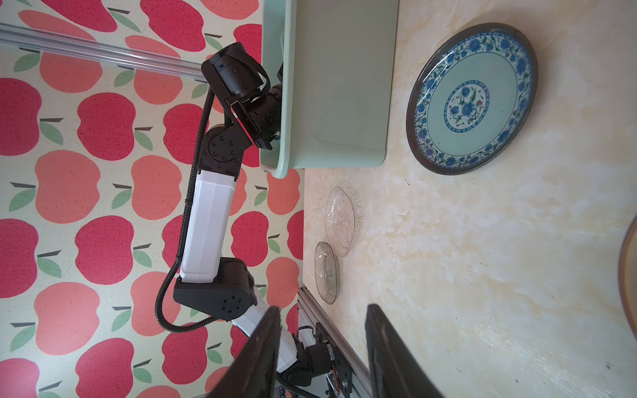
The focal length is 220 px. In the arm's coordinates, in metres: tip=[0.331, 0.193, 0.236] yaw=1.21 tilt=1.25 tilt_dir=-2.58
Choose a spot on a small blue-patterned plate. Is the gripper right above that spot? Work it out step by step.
Small blue-patterned plate: at (472, 98)
Spot straight below the gripper: (574, 270)
Error right in the picture ≈ -0.059 m
Error up in the picture ≈ 0.168 m
Picture right, in the arm's axes = (cos(yaw), sin(yaw)) = (cos(1.21), sin(1.21)) = (0.353, 0.936)
Picture up, in the arm's axes = (-sin(yaw), cos(yaw)) = (-0.936, 0.353)
Move = error right × picture right + error up × picture up = -0.059 × (0.353, 0.936) + 0.168 × (-0.936, 0.353) = (-0.178, 0.004) m
Target = tip + move = (0.331, 0.193) + (-0.178, 0.004) = (0.153, 0.197) m
Distance to move = √((-0.178)² + 0.004²) = 0.178 m
Lined up (within 0.02 m)? 0.178 ≥ 0.02, so no
